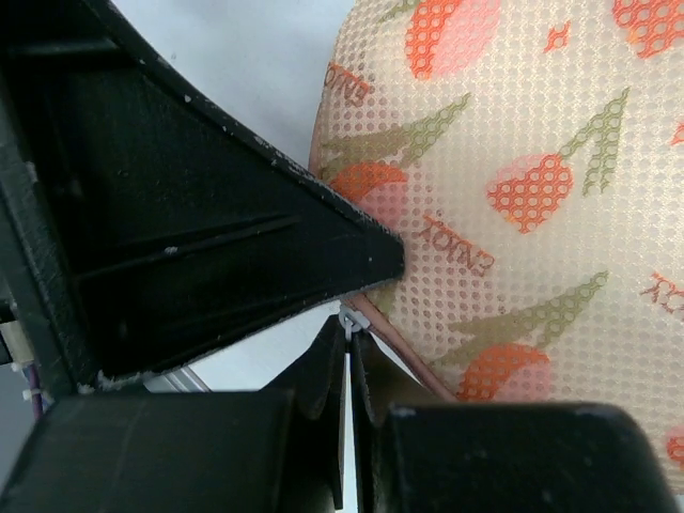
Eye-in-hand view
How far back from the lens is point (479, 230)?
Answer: 11.5 centimetres
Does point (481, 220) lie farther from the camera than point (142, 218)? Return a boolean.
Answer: true
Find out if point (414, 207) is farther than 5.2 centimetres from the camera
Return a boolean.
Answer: true
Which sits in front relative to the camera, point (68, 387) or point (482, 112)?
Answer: point (68, 387)
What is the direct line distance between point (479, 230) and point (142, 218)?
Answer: 8.3 centimetres
